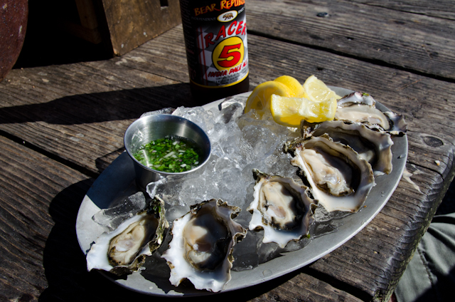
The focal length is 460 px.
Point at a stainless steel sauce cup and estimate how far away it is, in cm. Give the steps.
Position in the image: (161, 131)
Endpoints: (126, 149), (206, 134)
Apparent size = √((206 − 126)² + (149 − 134)²) = 81 px
True size ≈ 7.3 cm
Depth = focal length × true size / apparent size = 460 × 7.3 / 81 = 41.5 cm
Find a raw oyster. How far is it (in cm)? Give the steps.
Position in the image: (204, 245)
Endpoints: (190, 281), (221, 200)
Apparent size = √((221 − 190)² + (281 − 200)²) = 87 px
True size ≈ 6.4 cm
Depth = focal length × true size / apparent size = 460 × 6.4 / 87 = 33.8 cm
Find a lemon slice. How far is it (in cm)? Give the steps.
Position in the image: (301, 110)
Endpoints: (270, 110), (335, 110)
Apparent size = 335 − 270 = 65 px
True size ≈ 5.8 cm
Depth = focal length × true size / apparent size = 460 × 5.8 / 65 = 41.0 cm
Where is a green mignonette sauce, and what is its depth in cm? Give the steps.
Position in the image: (168, 154)
Endpoints: (134, 154), (198, 156)
Apparent size = √((198 − 134)² + (156 − 154)²) = 64 px
True size ≈ 5.7 cm
Depth = focal length × true size / apparent size = 460 × 5.7 / 64 = 41.0 cm
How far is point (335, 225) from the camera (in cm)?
35.2
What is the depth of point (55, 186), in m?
0.430
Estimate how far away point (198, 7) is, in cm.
45.3
